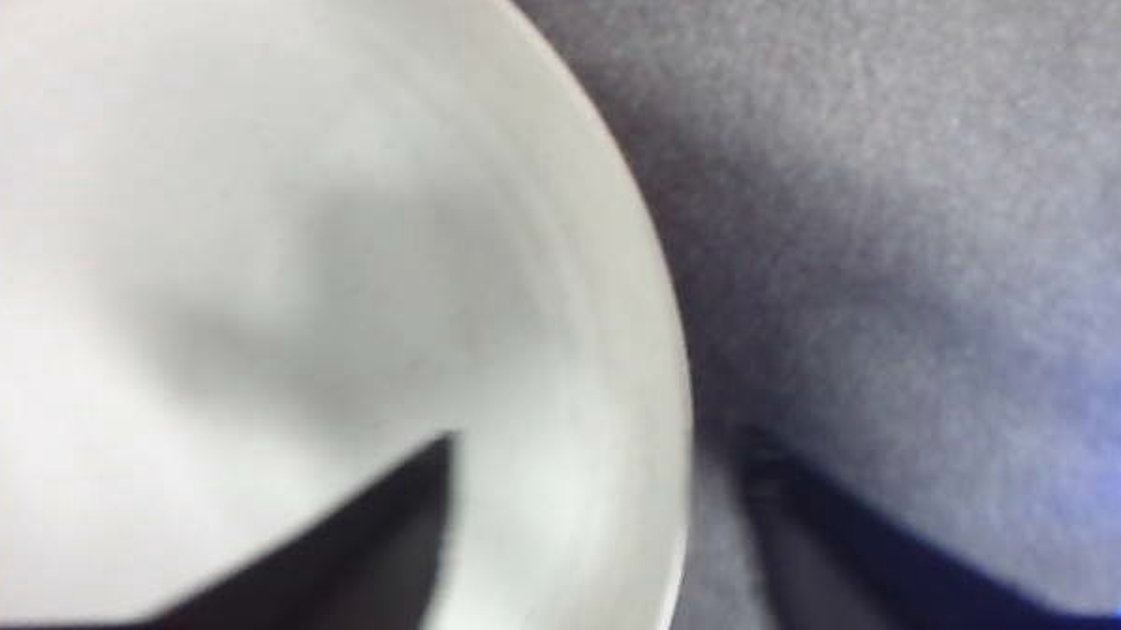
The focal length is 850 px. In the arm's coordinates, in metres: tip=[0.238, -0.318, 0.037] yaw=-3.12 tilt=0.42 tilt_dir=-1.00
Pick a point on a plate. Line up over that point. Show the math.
Plate: pixel (268, 266)
Spot straight below the gripper: (616, 443)
Offset right in the picture ≈ -0.064 m
Offset up in the picture ≈ 0.030 m
Picture right, in the arm's axes = (cos(yaw), sin(yaw)) = (cos(-3.12), sin(-3.12)) = (-1.000, -0.022)
Picture up, in the arm's axes = (-sin(yaw), cos(yaw)) = (0.022, -1.000)
Move = offset right · picture right + offset up · picture up = -0.064 · (-1.000, -0.022) + 0.030 · (0.022, -1.000) = (0.065, -0.029) m
Target = tip + move = (0.238, -0.318) + (0.065, -0.029) = (0.303, -0.347) m
Distance to move = √(0.065² + (-0.029)²) = 0.071 m
Lined up already (within 0.02 m)? 0.071 ≥ 0.02, so no
